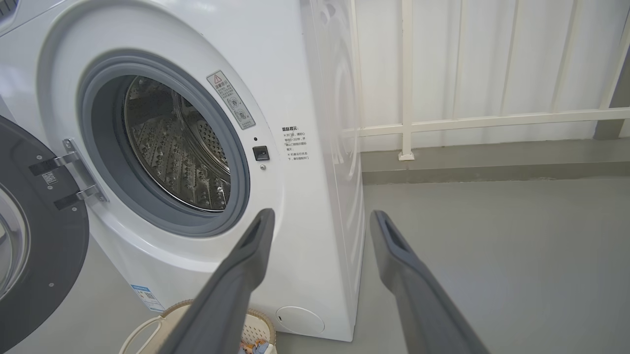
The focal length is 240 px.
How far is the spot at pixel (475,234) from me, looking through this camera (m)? Estimated at 0.751 m.
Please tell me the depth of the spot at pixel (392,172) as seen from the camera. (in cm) The depth is 106.9 cm.
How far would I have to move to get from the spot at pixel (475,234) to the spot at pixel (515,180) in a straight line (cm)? That's roughly 41.6 cm.
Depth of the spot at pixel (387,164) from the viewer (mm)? Around 1117 mm.
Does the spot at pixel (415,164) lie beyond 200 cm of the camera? no
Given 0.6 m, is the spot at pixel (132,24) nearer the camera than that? yes
